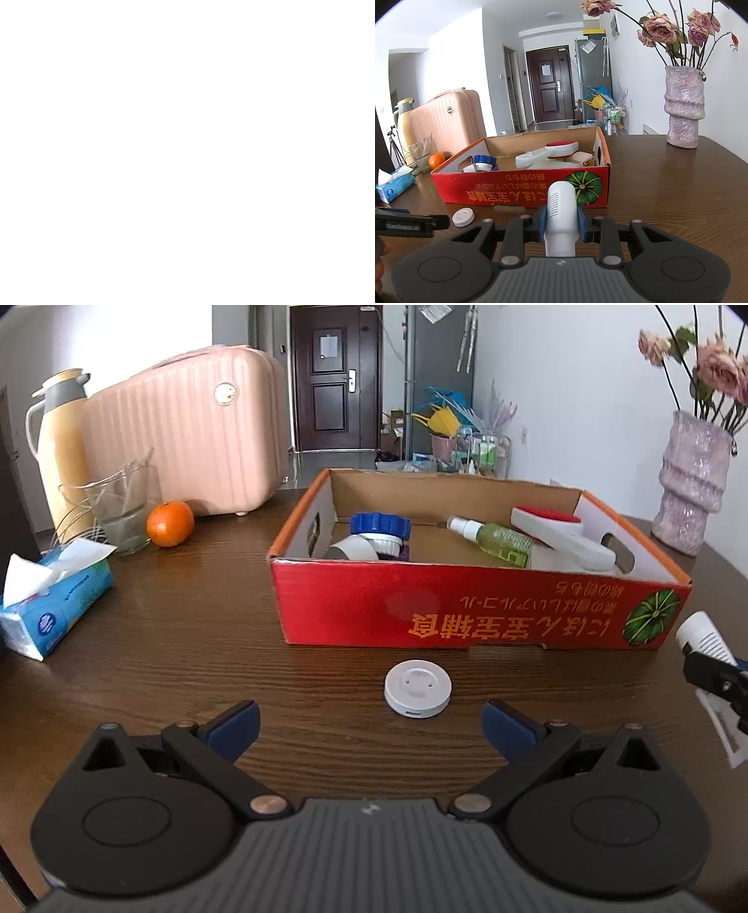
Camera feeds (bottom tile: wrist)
depth diff the pink case at (197, 441) - the white-and-red brush at (557, 530) - 11.8 centimeters
the blue-capped jar at (380, 530)–the pink case at (197, 441) distance - 29.1 centimeters
far object the spot at pixel (321, 707) vs the spot at pixel (399, 443) - the spot at pixel (399, 443)
